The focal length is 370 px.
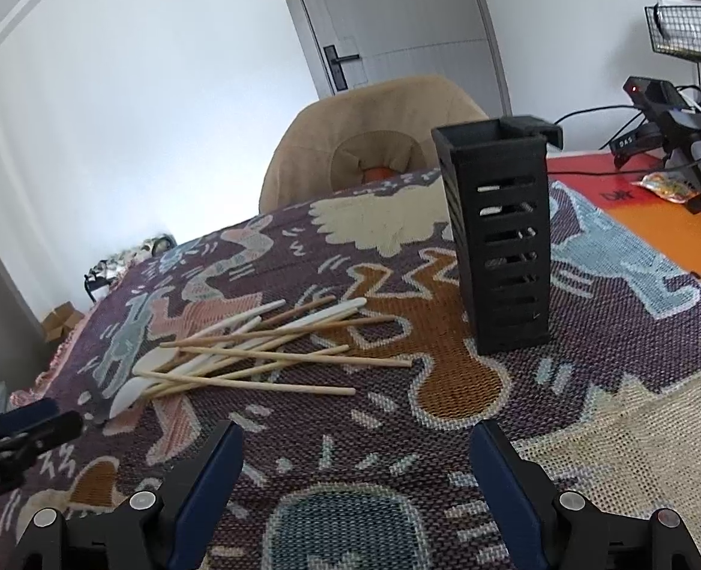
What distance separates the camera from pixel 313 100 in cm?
157.3

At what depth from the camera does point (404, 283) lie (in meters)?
0.297

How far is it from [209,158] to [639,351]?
1899 millimetres

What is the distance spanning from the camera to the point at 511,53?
1283 millimetres

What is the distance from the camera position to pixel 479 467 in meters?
0.097

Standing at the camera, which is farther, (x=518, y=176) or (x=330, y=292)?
(x=330, y=292)

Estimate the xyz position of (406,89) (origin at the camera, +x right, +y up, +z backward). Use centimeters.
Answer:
(11.3, 40.8, -68.7)

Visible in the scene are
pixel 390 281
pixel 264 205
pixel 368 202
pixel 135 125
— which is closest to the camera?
pixel 390 281

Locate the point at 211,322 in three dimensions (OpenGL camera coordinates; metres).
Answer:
(-0.133, -0.033, -0.336)

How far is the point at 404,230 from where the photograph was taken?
0.382 meters

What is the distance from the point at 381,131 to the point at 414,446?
691mm

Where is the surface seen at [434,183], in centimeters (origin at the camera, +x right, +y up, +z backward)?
(11.5, 14.2, -49.1)

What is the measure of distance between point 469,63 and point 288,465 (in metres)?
1.821

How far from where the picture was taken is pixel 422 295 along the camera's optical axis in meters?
0.276

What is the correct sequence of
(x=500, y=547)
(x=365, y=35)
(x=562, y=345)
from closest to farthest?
1. (x=500, y=547)
2. (x=562, y=345)
3. (x=365, y=35)

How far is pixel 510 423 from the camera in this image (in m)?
0.160

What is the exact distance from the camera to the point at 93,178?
169.2 centimetres

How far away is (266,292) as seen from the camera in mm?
356

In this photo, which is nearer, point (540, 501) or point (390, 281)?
point (540, 501)

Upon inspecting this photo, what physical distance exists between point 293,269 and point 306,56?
1.501 metres

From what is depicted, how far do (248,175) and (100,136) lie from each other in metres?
0.916

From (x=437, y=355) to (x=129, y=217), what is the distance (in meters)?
2.136
